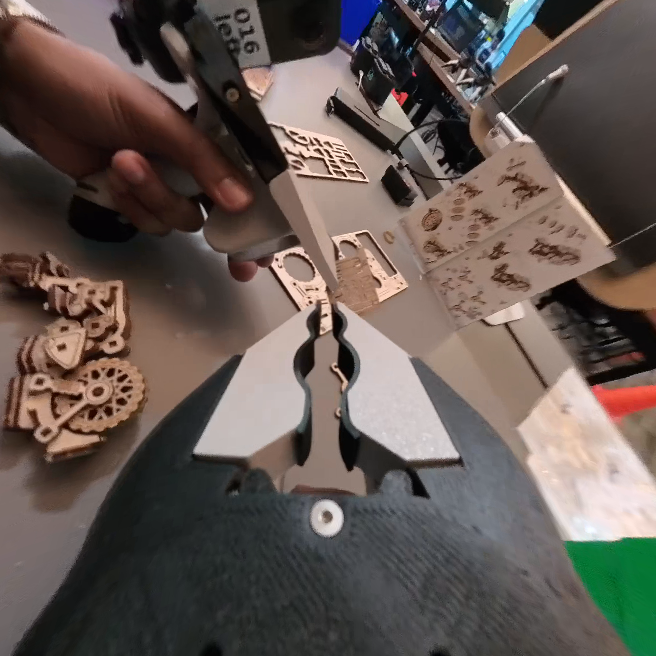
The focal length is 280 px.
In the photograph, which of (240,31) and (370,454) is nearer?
(370,454)

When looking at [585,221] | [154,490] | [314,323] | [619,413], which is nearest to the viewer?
[154,490]

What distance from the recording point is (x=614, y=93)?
0.991 ft

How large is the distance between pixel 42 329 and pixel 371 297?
176 mm

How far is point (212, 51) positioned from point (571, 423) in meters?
0.545

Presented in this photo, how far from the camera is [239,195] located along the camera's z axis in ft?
0.463

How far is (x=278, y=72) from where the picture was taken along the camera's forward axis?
0.443 m

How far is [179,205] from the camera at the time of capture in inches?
6.32

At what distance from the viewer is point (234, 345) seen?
193 mm

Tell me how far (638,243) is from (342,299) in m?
0.333

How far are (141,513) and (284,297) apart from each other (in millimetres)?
193

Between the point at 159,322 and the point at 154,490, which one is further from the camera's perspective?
the point at 159,322

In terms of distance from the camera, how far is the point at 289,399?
0.078 meters

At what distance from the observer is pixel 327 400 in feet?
0.690

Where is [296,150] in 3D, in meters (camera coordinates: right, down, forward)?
(-0.041, -0.227, 0.352)

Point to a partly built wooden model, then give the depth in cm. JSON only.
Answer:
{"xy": [71, 358], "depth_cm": 12.1}

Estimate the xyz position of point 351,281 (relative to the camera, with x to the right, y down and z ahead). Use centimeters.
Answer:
(1.4, -2.7, 16.2)

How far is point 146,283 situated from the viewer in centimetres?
18.2
